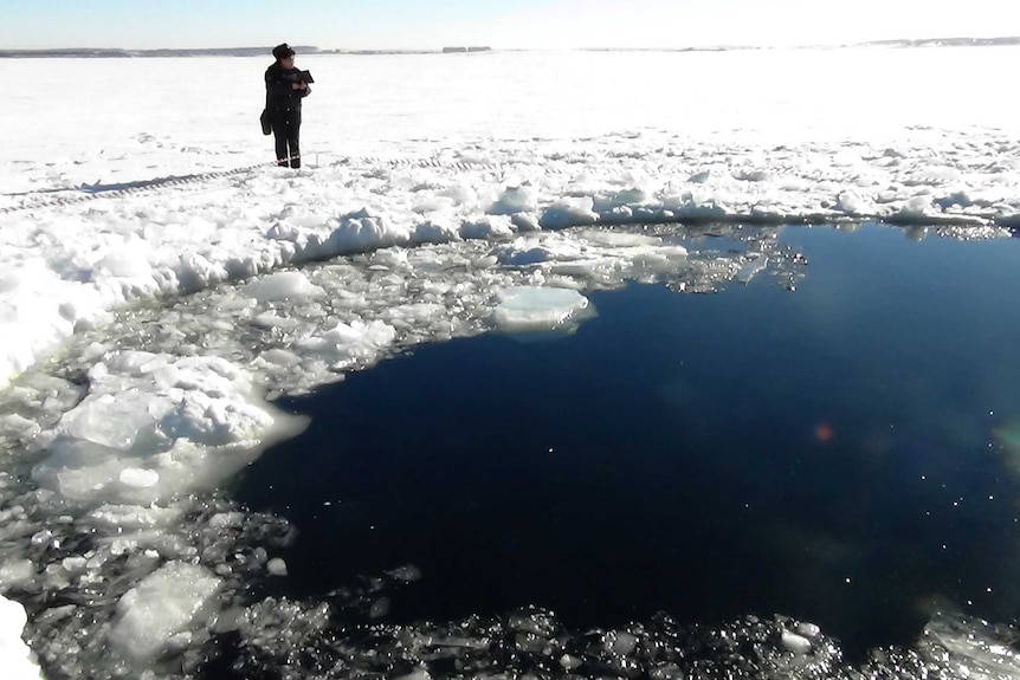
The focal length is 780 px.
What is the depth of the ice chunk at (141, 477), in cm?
345.5
